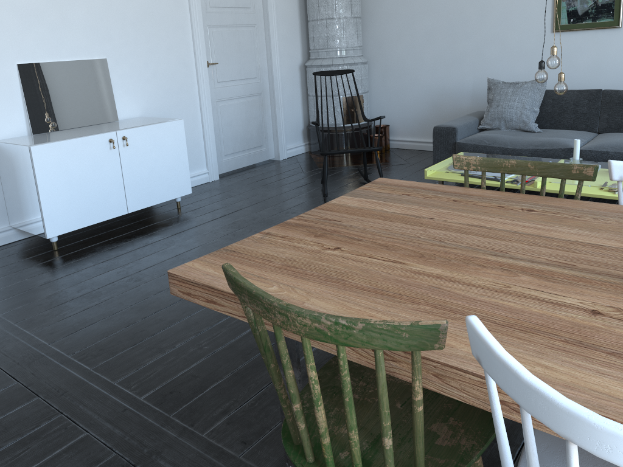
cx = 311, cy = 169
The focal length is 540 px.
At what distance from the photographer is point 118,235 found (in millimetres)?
3833

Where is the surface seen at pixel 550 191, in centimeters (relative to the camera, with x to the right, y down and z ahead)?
(136, 13, 304)

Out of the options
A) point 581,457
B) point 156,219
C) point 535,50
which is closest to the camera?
point 581,457

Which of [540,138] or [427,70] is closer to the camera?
[540,138]

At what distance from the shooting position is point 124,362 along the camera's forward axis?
2225 millimetres

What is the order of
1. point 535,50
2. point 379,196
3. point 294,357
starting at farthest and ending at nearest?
point 535,50 > point 379,196 > point 294,357

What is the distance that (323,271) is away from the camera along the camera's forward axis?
49.6 inches

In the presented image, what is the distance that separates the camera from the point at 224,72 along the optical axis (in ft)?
17.6

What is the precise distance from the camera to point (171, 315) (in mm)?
2602

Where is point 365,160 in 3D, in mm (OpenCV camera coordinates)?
(480, -78, 4725)

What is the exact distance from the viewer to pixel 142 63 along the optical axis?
456 centimetres

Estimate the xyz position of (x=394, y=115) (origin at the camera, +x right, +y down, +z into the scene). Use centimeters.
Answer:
(97, -63, 623)

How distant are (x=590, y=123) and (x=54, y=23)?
14.4 ft

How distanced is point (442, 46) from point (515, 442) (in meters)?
4.65

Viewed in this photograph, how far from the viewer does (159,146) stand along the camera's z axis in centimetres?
410

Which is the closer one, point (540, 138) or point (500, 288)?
point (500, 288)

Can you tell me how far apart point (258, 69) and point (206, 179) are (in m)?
1.36

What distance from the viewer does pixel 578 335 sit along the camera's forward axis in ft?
3.05

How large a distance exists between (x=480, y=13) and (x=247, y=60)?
2.42 metres

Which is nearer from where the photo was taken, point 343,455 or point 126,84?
point 343,455

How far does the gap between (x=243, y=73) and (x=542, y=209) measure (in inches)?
172

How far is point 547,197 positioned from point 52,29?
3648mm

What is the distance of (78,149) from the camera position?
3.59m
